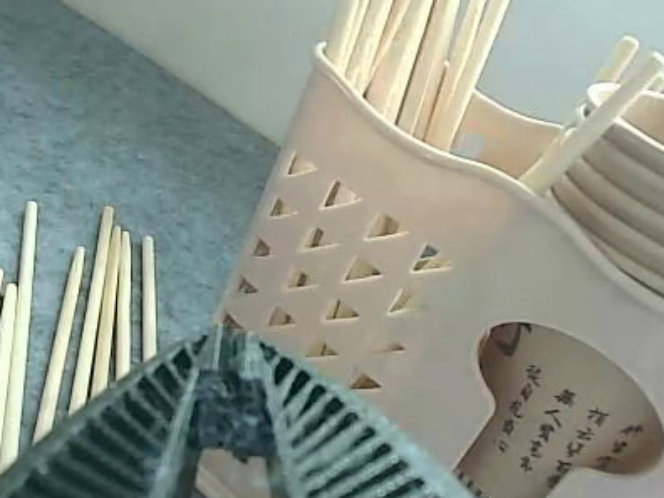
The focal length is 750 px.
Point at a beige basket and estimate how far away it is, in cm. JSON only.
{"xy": [393, 250], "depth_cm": 20.6}
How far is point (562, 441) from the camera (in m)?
0.200
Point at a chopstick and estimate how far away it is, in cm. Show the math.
Position in the image: (569, 146)
Opposite edges: (528, 187), (662, 53)
Apparent size = sqrt((662 - 528)**2 + (187 - 53)**2) = 190 px
Physical size ~ 4.1 cm
Depth = focal length * physical size / apparent size = 750 * 4.1 / 190 = 16.2 cm
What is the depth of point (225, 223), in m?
0.421
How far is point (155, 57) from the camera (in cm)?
58.2
